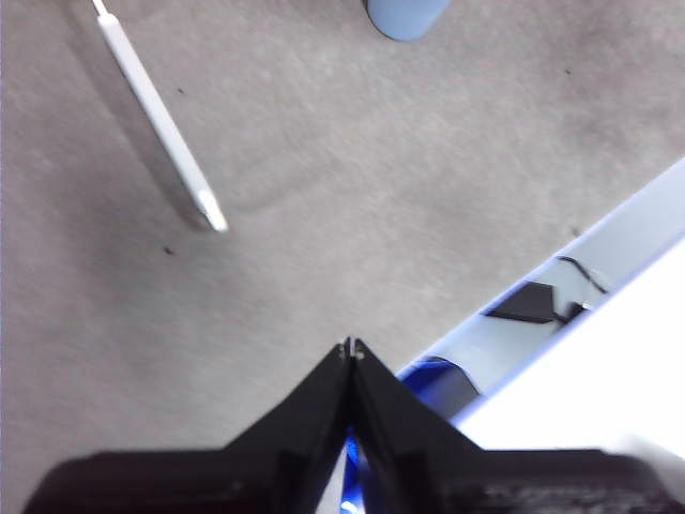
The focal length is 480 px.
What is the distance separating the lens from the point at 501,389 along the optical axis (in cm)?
35.3

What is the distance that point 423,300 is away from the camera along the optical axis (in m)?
0.35

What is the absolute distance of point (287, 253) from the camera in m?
0.34

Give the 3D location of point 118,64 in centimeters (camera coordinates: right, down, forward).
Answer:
(-16.7, -13.9, 35.1)

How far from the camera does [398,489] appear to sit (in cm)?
7.0

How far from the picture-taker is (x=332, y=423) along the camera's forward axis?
0.09 meters

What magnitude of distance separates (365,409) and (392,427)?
0.01 meters

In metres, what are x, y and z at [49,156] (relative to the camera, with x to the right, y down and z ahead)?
(-0.198, -0.066, 0.321)

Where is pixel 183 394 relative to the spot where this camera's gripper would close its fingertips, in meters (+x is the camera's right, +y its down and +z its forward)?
(-0.102, 0.057, 0.166)

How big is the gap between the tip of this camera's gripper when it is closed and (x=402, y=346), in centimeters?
21.4

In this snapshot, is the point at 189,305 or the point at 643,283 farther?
the point at 643,283

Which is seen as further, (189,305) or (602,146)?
(602,146)

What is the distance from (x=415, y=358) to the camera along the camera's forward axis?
1.117 ft

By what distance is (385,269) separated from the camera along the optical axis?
35.5cm

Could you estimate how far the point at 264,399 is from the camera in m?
0.31

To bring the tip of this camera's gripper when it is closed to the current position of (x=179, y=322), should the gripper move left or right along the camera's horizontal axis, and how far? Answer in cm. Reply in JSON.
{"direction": "left", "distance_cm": 10.9}

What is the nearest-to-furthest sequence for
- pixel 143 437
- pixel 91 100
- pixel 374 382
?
1. pixel 374 382
2. pixel 143 437
3. pixel 91 100

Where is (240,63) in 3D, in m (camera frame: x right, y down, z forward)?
(-0.085, -0.150, 0.378)

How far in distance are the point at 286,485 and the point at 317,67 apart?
38.0 centimetres

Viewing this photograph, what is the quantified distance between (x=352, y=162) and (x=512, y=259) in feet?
0.48

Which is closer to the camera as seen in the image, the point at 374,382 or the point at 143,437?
the point at 374,382

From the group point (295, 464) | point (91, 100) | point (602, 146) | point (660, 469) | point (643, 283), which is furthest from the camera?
point (602, 146)

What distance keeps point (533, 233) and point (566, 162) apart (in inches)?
3.21

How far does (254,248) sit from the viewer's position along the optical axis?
1.100 ft

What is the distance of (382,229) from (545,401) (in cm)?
17.3

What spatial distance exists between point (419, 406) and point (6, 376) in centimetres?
28.3

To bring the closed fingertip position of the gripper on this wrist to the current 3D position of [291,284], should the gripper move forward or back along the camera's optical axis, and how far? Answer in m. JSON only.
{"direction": "forward", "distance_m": 0.202}
